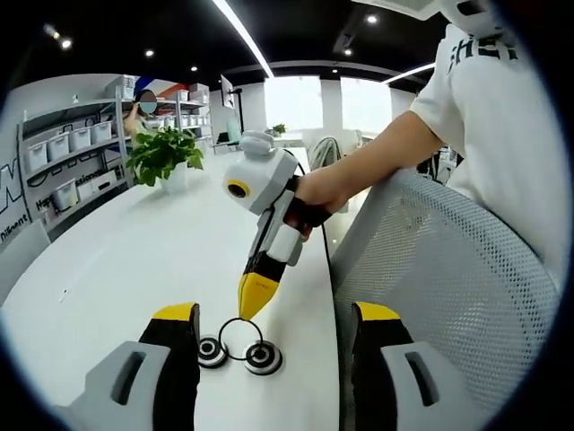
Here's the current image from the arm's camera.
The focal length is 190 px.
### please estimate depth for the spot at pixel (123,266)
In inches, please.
12.0 in

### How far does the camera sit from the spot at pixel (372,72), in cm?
397.4 cm

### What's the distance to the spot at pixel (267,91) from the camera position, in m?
4.676 m

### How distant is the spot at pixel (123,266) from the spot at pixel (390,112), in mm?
6600 mm

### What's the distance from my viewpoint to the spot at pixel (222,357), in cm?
15.8 cm

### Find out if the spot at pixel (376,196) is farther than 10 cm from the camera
Yes

